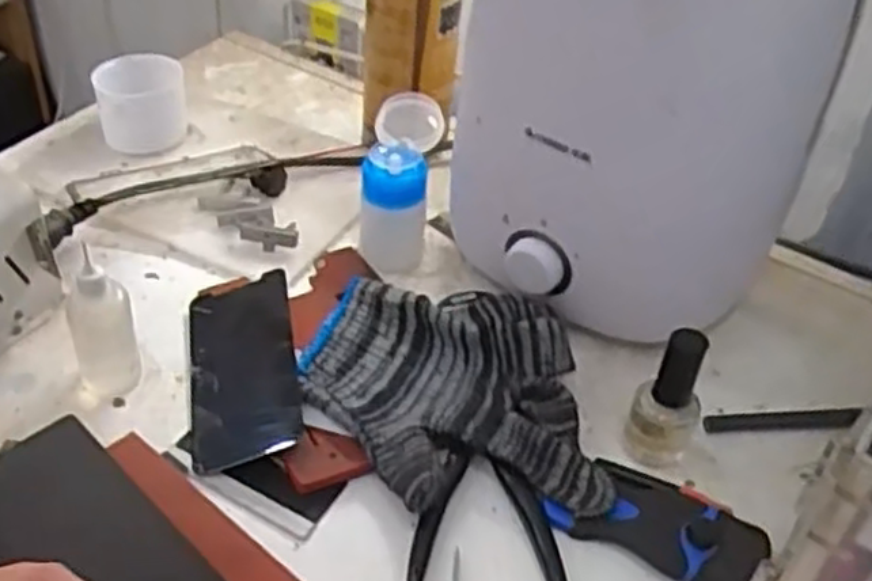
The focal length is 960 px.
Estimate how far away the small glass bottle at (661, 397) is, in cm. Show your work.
Edges: (694, 329), (647, 466)
Physical size ≈ 7.3 cm
Size in pixels = √((694 - 647)² + (466 - 329)²) = 145 px
Distance from the camera = focal length × physical size / size in pixels = 960 × 7.3 / 145 = 48.3 cm
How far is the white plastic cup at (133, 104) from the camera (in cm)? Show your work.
Edges: (139, 53), (139, 155)
Physical size ≈ 7.7 cm
Size in pixels = 155 - 53 = 102 px
Distance from the camera = focal length × physical size / size in pixels = 960 × 7.7 / 102 = 72.5 cm
